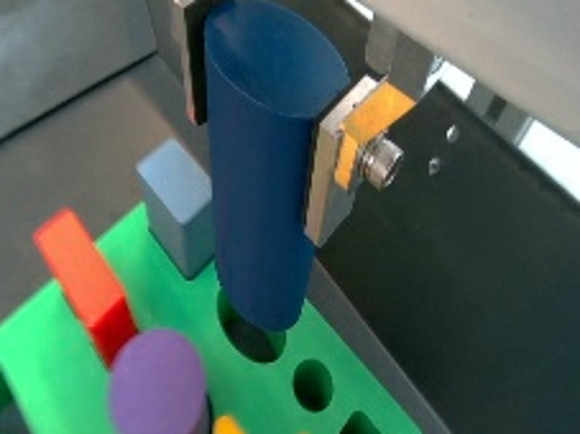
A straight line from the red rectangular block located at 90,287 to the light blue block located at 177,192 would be 2.7 in long.
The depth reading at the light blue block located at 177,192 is 10.1 in.
